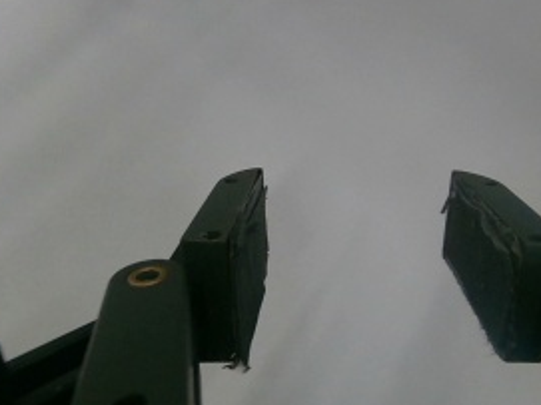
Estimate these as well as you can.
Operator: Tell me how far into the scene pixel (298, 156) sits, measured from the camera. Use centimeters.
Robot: approximately 20.1 centimeters
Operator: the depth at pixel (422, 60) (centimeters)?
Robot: approximately 22.8 centimeters
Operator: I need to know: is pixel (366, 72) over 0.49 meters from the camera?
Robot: no
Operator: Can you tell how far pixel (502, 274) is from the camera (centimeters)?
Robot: approximately 7.7 centimeters
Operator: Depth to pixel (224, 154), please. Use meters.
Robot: approximately 0.200 meters
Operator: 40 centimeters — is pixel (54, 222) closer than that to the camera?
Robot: yes
